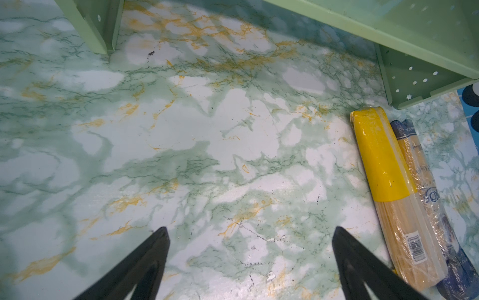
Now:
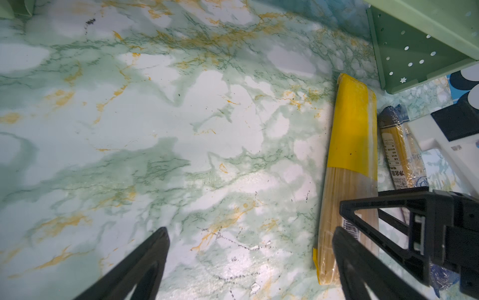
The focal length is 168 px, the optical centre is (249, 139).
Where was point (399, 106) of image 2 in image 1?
[406, 120]
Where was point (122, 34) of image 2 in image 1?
[172, 61]
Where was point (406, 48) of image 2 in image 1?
[410, 68]
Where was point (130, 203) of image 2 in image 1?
[173, 191]
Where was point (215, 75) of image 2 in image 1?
[240, 92]
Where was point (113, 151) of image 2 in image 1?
[163, 150]
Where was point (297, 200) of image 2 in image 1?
[308, 201]
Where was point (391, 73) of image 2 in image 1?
[397, 91]
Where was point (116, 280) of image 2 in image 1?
on the gripper
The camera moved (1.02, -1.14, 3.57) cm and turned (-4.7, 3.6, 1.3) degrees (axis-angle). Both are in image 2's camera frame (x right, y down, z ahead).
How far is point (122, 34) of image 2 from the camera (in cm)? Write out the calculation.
In image 1: (172, 61)
Lens distortion: small, but non-square pixels can throw off triangulation
Depth ≈ 16.2 cm
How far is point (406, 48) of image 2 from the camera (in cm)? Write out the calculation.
In image 1: (410, 68)
Lens distortion: small, but non-square pixels can throw off triangulation
Depth ≈ 30.3 cm
